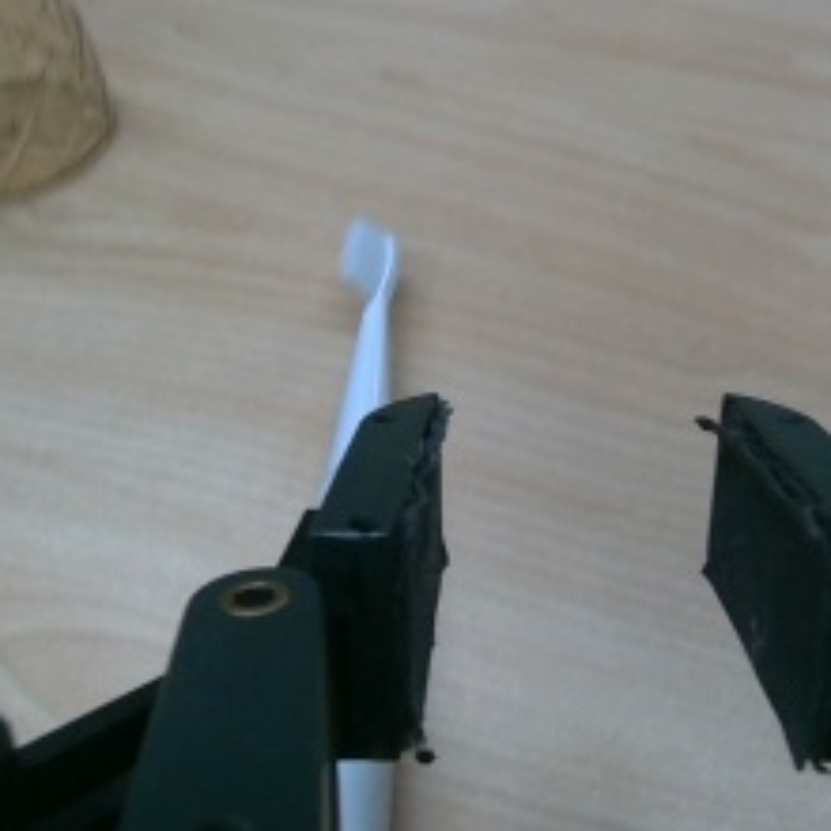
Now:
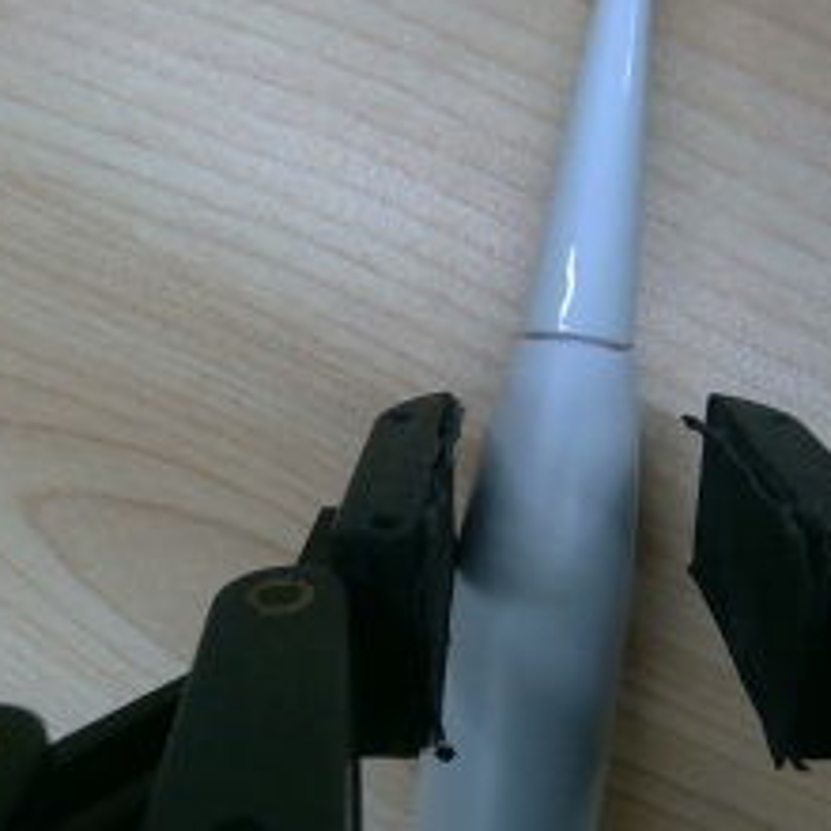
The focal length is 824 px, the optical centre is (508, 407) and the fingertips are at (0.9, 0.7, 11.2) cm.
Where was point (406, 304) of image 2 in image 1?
[272, 498]
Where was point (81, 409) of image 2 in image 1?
[51, 582]
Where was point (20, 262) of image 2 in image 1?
[24, 501]
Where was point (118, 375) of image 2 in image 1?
[82, 559]
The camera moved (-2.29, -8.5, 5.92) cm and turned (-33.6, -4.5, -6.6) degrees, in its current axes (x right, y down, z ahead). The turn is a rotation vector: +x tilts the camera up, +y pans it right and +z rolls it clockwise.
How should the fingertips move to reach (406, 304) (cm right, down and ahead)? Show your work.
Same point in image 1: (272, 498)
Lens distortion: small
With the camera's turn undone = (272, 498) rotated by (33.6, 4.5, 6.6) degrees = (338, -43)
Shift in y = -43 - 304 = -347 px
Pixels from centre = -43 - 407 = -450 px
Depth = (focal length * move down - pixels from centre * move ahead) / shift = (824 * (-8.5) - (-450) * 5.92) / (-347) = (-7004 - (-2664)) / (-347) = -4340 / (-347) = 12.5 cm
Right of the camera = (x - centre x) * depth / focal length = (406 - 508) * 12.5 / 824 = -1.5 cm
Down from the camera = (y - centre y) * depth / focal length = (304 - 407) * 12.5 / 824 = -1.6 cm
From the fingertips = (right, down, depth) - fingertips = (-1.5, -1.6, 12.5) - (0.9, 0.7, 11.2) = (-2.4, -2.3, 1.3) cm
Would closing now pinch that exact spot? no
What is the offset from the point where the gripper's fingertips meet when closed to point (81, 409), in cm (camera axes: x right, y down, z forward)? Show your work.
Same point in image 1: (51, 582)
Lens distortion: small
With the camera's turn undone = (51, 582) rotated by (33.6, 4.5, 6.6) degrees = (117, 30)
Shift in y = 30 - 409 = -379 px
Pixels from centre = 30 - 407 = -377 px
Depth = (focal length * move down - pixels from centre * move ahead) / shift = (824 * (-8.5) - (-377) * 5.92) / (-379) = (-7004 - (-2231.84)) / (-379) = -4772.16 / (-379) = 12.6 cm
Right of the camera = (x - centre x) * depth / focal length = (81 - 508) * 12.6 / 824 = -6.5 cm
Down from the camera = (y - centre y) * depth / focal length = (409 - 407) * 12.6 / 824 = 0.0 cm
From the fingertips = (right, down, depth) - fingertips = (-6.5, 0.0, 12.6) - (0.9, 0.7, 11.2) = (-7.4, -0.7, 1.4) cm
Would closing now pinch that exact spot? no
